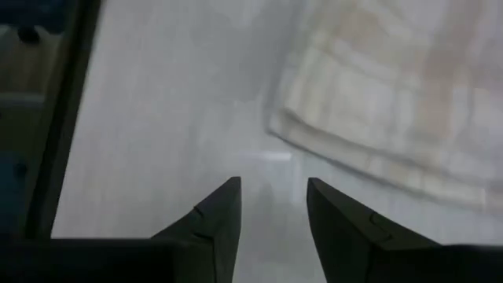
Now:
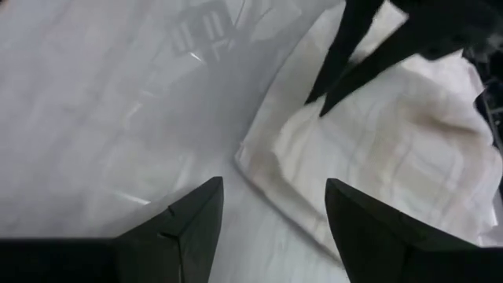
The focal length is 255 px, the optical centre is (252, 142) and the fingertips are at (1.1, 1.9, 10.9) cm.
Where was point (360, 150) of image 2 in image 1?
[410, 73]
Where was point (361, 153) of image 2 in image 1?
[412, 77]
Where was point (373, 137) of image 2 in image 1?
[427, 51]
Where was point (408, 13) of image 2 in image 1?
out of view
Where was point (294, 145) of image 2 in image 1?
[311, 91]
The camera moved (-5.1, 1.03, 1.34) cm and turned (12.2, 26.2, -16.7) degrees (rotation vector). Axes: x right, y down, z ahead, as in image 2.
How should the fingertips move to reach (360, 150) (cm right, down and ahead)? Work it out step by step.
Match in image 1: (410, 73)
Lens distortion: small
Without the rotation = (410, 73) rotated by (-12.2, -26.2, 16.7) degrees = (280, 160)
Shift in x = 280 - 360 = -80 px
Pixels from centre = 280 - 252 = 28 px
Depth = (focal length · move right - pixels from centre · move ahead) / shift = (255 · (-5.1) - 28 · 1.34) / (-80) = (-1300.5 - 37.52) / (-80) = -1338.02 / (-80) = 16.7 cm
Right of the camera = (x - centre x) · depth / focal length = (360 - 252) · 16.7 / 255 = 7.1 cm
Down from the camera = (y - centre y) · depth / focal length = (150 - 142) · 16.7 / 255 = 0.5 cm
From the fingertips = (right, down, depth) - fingertips = (7.1, 0.5, 16.7) - (1.1, 1.9, 10.9) = (6.0, -1.4, 5.8) cm
Between the fingers? no
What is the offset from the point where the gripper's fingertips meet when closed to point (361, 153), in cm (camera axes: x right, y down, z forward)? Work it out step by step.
Match in image 1: (412, 77)
Lens distortion: small
Without the rotation = (412, 77) rotated by (-12.2, -26.2, 16.7) degrees = (281, 163)
Shift in x = 281 - 361 = -80 px
Pixels from centre = 281 - 252 = 29 px
Depth = (focal length · move right - pixels from centre · move ahead) / shift = (255 · (-5.1) - 29 · 1.34) / (-80) = (-1300.5 - 38.86) / (-80) = -1339.36 / (-80) = 16.7 cm
Right of the camera = (x - centre x) · depth / focal length = (361 - 252) · 16.7 / 255 = 7.1 cm
Down from the camera = (y - centre y) · depth / focal length = (153 - 142) · 16.7 / 255 = 0.7 cm
From the fingertips = (right, down, depth) - fingertips = (7.1, 0.7, 16.7) - (1.1, 1.9, 10.9) = (6.0, -1.2, 5.8) cm
Between the fingers? no
